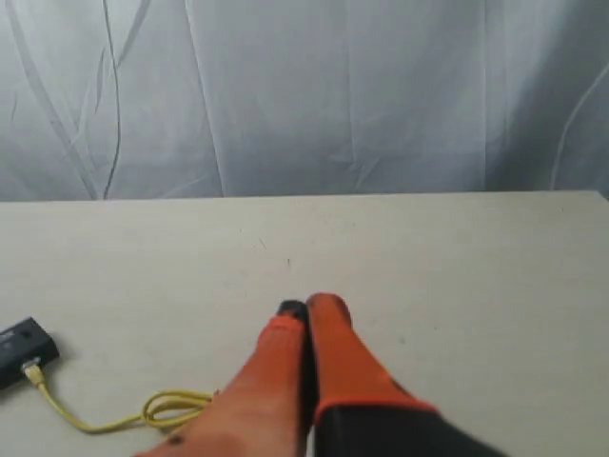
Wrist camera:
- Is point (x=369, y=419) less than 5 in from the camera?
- yes
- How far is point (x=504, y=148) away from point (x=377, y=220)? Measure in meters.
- My estimate is 0.292 m.
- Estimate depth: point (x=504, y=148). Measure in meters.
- 0.782 m or so.
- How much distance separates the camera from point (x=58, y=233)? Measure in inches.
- About 26.3 in.
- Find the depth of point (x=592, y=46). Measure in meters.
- 0.693 m, roughly.
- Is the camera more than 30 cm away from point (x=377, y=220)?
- yes
